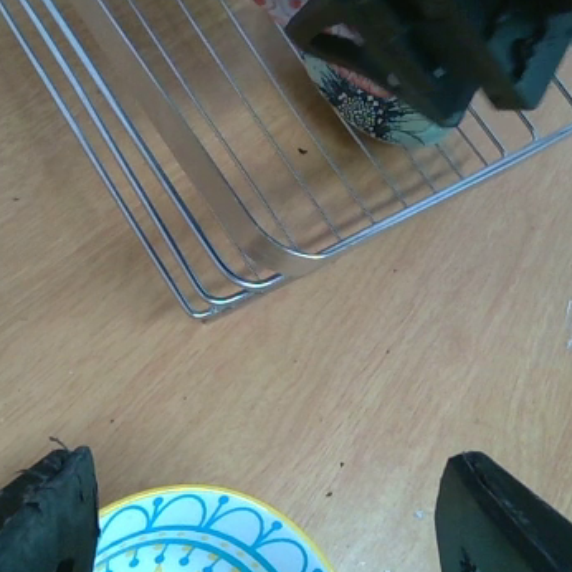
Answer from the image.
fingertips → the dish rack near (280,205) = 28 centimeters
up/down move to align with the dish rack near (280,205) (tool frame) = 6 centimeters down
